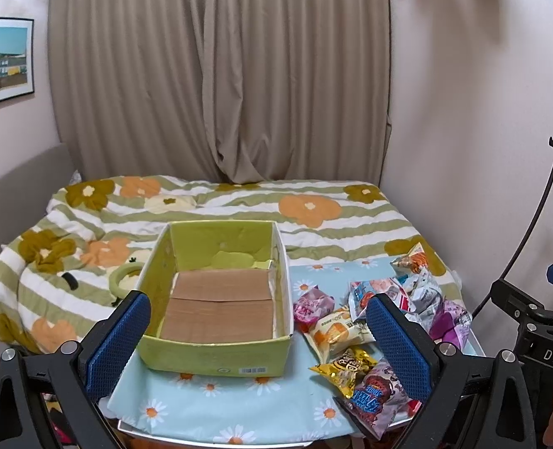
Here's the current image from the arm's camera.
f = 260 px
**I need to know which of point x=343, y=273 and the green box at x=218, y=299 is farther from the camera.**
point x=343, y=273

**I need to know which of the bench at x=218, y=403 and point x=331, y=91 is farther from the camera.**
point x=331, y=91

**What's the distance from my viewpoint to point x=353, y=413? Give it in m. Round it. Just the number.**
0.28

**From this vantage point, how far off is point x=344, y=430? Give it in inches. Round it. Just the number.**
11

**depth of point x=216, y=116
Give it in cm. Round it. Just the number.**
128

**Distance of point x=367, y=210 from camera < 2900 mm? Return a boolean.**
true

